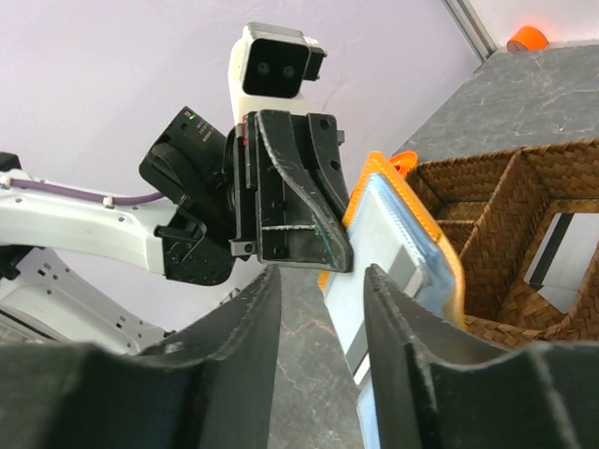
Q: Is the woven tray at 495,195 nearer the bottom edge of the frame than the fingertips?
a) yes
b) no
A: b
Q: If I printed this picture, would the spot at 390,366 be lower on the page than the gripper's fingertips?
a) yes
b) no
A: a
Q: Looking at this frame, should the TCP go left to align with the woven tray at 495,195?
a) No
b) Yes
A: a
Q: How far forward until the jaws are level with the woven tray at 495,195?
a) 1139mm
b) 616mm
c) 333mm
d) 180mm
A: d
